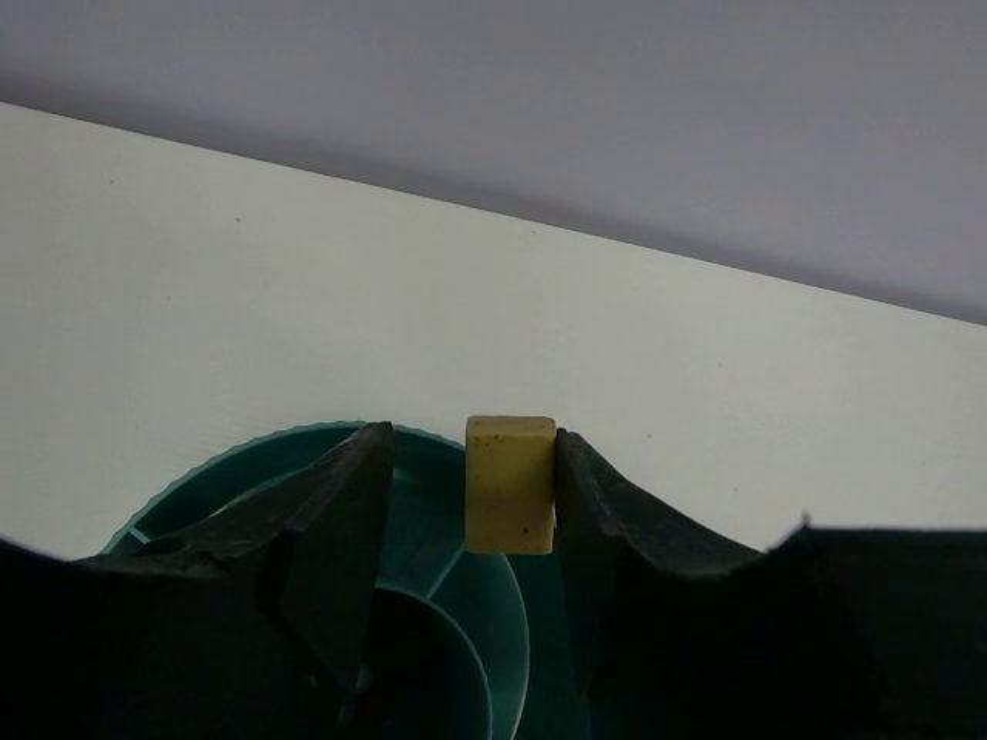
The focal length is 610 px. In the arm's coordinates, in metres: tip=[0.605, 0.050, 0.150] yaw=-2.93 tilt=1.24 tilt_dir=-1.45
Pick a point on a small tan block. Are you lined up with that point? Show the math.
Small tan block: pixel (509, 447)
Going straight down, the gripper lands at: (468, 443)
Offset right in the picture ≈ 0.006 m
Offset up in the picture ≈ -0.004 m
Picture right, in the arm's axes = (cos(yaw), sin(yaw)) = (cos(-2.93), sin(-2.93)) = (-0.978, -0.210)
Picture up, in the arm's axes = (-sin(yaw), cos(yaw)) = (0.210, -0.978)
Move = offset right * picture right + offset up * picture up = 0.006 * (-0.978, -0.210) + (-0.004) * (0.210, -0.978) = (-0.007, 0.003) m
Goal = tip + move = (0.605, 0.050) + (-0.007, 0.003) = (0.598, 0.053) m
Length of the move = sqrt((-0.007)^2 + 0.003^2) = 0.008 m
Lined up (within 0.02 m)? 0.008 < 0.02, so yes
